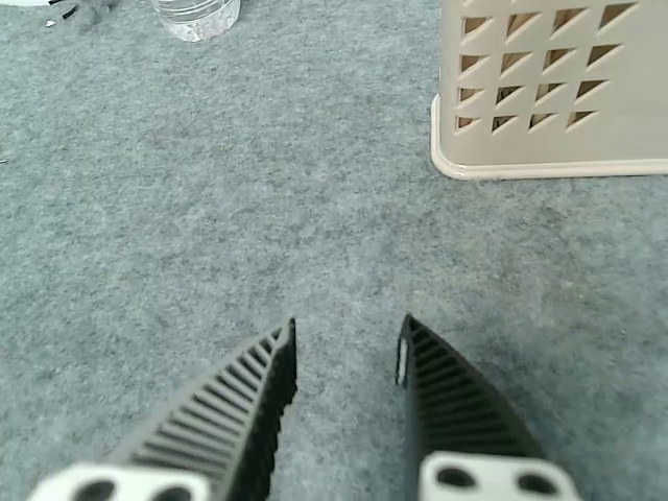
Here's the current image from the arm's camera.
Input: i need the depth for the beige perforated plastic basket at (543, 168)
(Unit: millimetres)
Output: 213 millimetres.
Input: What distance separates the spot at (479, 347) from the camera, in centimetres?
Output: 18.0 centimetres.
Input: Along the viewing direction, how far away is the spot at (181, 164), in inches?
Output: 9.5 inches.
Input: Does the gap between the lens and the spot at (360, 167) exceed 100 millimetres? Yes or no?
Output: Yes.
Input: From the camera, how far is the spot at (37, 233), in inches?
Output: 9.0 inches.
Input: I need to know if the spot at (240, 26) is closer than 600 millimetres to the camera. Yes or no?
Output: Yes.
